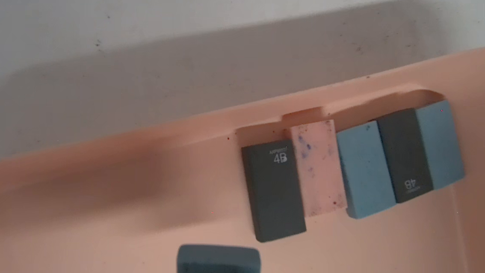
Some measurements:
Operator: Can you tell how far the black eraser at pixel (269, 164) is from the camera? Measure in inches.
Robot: That's 5.6 in.
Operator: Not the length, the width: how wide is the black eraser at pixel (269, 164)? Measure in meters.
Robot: 0.026 m, roughly.
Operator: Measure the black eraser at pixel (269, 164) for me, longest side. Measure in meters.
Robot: My estimate is 0.044 m.
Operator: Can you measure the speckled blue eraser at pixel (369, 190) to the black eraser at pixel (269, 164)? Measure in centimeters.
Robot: 5.8 cm or so.
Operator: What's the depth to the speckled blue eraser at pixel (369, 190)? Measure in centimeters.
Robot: Around 15.3 cm.
